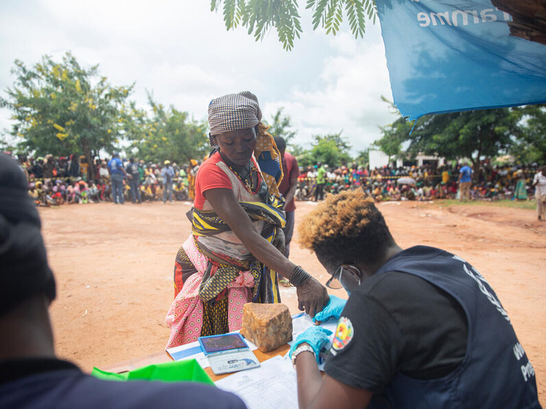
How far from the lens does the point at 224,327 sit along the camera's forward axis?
231cm

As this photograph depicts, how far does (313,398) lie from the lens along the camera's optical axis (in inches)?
48.5

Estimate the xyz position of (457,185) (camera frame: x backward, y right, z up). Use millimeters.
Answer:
(-19781, 10777, 1096)

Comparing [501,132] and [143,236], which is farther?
[501,132]

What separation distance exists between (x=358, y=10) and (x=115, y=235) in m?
8.79

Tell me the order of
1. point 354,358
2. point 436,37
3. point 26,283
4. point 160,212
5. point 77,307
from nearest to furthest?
point 26,283
point 354,358
point 436,37
point 77,307
point 160,212

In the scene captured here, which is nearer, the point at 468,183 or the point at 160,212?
the point at 160,212

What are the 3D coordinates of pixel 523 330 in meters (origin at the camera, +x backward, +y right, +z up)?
(-3.73, 2.75, -1.39)

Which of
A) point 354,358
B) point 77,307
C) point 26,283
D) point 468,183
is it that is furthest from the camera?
point 468,183

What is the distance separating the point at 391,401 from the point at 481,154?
21.4 meters

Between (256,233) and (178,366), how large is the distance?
910 mm

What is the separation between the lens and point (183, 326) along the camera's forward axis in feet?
7.37

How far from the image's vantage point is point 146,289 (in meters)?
5.07

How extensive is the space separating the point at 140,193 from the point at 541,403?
634 inches

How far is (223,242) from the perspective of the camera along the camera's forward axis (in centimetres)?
212

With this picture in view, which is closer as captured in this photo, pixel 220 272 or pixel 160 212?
pixel 220 272

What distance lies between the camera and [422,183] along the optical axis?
67.5 feet

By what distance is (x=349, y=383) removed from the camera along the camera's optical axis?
108cm

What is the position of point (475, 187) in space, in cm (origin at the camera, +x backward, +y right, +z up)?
(-1913, 1142, 94)

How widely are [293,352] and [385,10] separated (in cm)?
199

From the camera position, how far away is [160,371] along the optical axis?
1.21 m

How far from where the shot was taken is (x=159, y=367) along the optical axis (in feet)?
4.02

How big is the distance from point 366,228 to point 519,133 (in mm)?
21525
